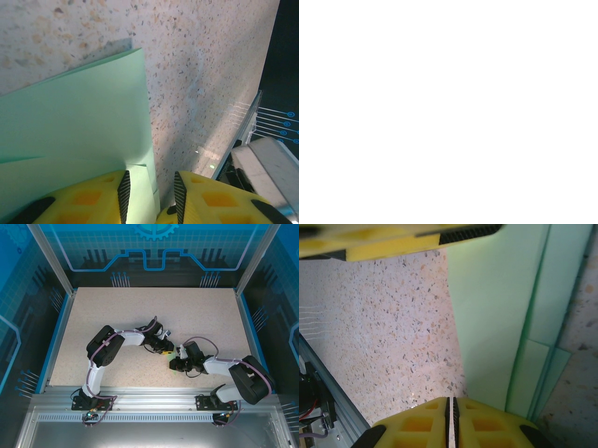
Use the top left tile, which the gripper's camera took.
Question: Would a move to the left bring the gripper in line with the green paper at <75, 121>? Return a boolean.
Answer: true

